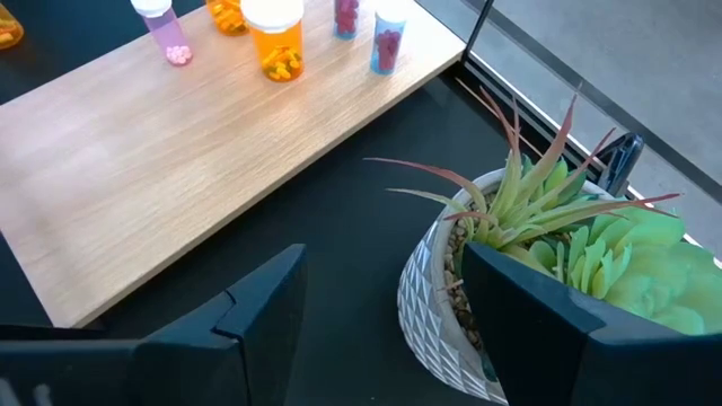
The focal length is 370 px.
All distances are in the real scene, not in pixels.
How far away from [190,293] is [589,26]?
6.153 ft

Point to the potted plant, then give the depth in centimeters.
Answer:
(542,259), 16.5 centimeters

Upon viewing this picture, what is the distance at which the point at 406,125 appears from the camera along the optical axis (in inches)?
14.77

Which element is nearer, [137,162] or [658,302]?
[658,302]

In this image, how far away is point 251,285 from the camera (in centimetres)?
7.9

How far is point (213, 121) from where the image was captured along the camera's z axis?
0.305 meters

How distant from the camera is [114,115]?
302 mm

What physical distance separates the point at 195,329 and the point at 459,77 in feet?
1.258

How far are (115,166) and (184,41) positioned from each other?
0.122 metres

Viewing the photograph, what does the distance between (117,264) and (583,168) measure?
297mm

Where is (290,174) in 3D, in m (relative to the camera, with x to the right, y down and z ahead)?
(-0.055, -0.024, 0.295)

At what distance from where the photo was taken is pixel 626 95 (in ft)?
4.665

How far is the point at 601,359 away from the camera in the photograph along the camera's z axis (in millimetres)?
55

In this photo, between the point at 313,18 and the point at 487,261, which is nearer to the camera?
the point at 487,261

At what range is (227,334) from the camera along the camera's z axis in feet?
0.199

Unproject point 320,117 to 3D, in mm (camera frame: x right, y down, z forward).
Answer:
(-32, -73, 313)

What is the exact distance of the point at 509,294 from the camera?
8.0cm
